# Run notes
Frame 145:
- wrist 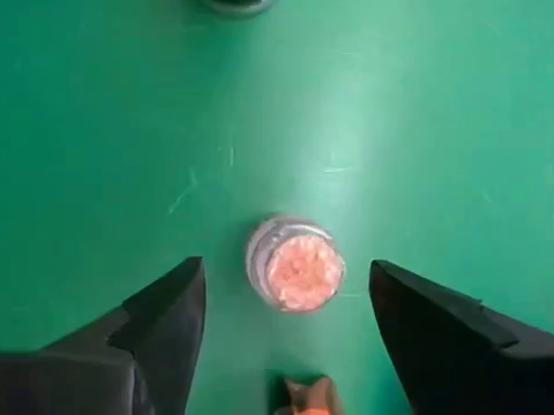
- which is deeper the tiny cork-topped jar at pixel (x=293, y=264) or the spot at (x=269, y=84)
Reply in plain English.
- The spot at (x=269, y=84) is the more distant one.
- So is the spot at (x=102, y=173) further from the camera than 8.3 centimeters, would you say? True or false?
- true
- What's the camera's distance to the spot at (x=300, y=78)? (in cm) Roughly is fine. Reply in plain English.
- Depth: 20 centimeters.
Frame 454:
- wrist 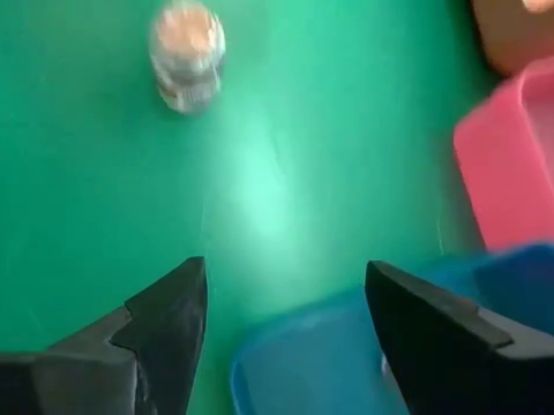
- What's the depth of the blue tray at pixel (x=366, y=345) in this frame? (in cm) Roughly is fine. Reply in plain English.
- Roughly 24 centimeters.
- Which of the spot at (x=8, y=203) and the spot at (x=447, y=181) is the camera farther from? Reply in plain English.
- My answer is the spot at (x=447, y=181).
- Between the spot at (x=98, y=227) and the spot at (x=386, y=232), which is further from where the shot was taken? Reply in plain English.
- Looks like the spot at (x=386, y=232).
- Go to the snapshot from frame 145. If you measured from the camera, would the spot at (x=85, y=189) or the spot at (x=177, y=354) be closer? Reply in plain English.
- It looks like the spot at (x=177, y=354) is nearer.
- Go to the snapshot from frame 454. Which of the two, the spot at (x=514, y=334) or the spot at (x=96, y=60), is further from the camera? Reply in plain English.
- Probably the spot at (x=96, y=60).
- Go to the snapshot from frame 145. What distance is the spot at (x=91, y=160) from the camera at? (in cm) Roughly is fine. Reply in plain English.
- 19 centimeters.
